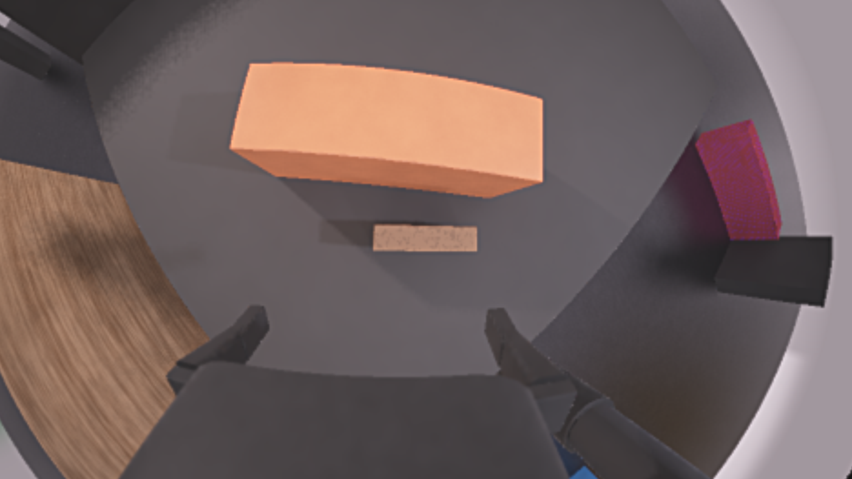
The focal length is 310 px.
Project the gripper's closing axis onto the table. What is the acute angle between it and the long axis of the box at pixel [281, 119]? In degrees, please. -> 5
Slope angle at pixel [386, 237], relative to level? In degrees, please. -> 0
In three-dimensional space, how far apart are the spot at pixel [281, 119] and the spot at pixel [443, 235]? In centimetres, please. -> 15.1
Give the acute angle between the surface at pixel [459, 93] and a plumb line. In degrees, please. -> 90
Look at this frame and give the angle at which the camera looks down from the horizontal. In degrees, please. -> 80
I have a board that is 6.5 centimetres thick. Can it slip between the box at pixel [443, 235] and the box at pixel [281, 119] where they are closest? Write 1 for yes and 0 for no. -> 0
